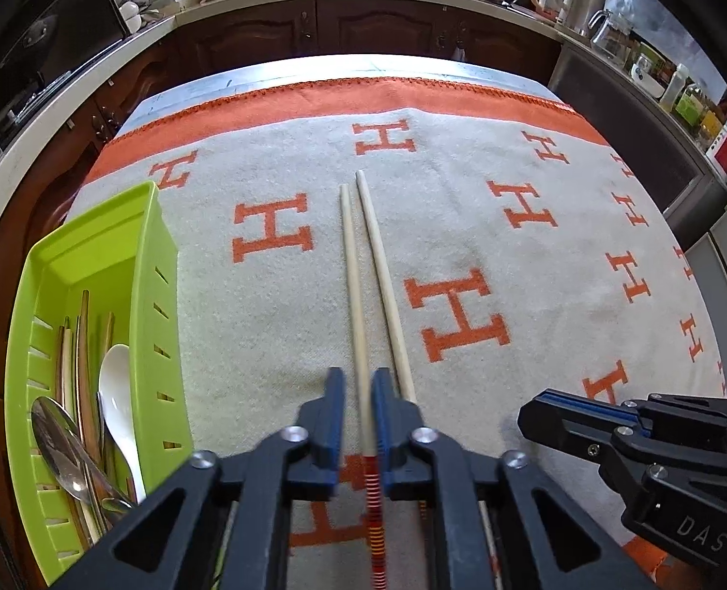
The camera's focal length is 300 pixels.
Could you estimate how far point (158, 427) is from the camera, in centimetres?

Somewhere near 8.3 centimetres.

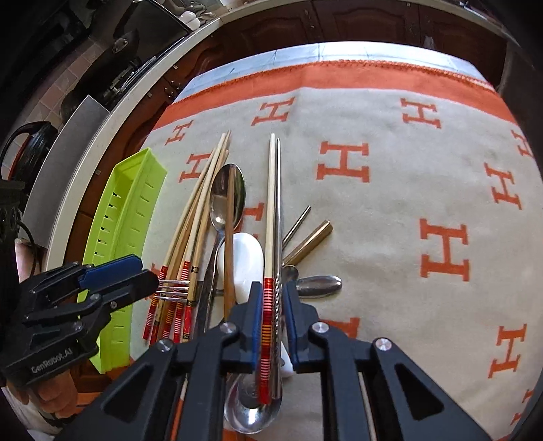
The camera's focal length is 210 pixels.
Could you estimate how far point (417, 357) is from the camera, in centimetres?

Somewhere near 9.7 centimetres.

